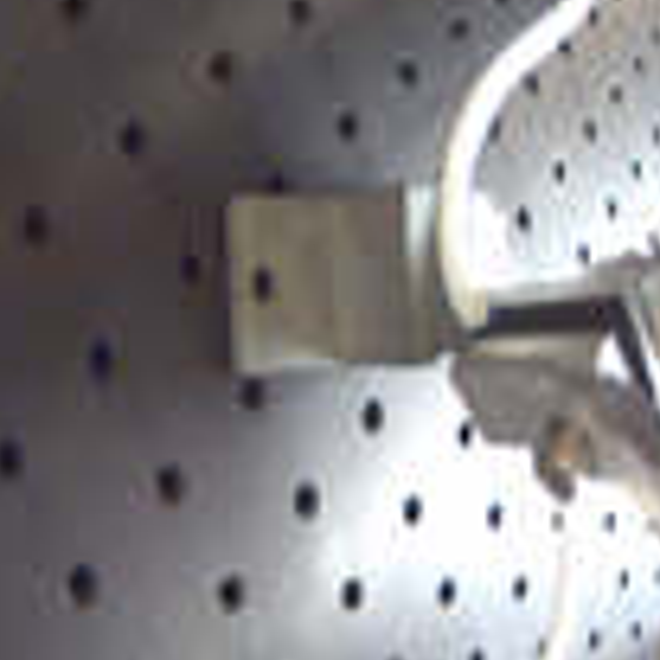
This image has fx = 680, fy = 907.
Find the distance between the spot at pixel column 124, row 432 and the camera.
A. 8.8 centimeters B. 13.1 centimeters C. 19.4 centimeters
B
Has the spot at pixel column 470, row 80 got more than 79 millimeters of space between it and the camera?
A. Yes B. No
A
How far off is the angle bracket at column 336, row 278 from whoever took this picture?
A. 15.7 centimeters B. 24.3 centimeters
A
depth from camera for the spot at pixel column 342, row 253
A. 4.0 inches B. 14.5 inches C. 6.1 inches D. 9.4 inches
C
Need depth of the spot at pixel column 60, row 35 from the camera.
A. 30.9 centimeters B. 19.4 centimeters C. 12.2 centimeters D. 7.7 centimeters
C
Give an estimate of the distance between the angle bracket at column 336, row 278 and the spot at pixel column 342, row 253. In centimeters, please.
0.5 centimeters
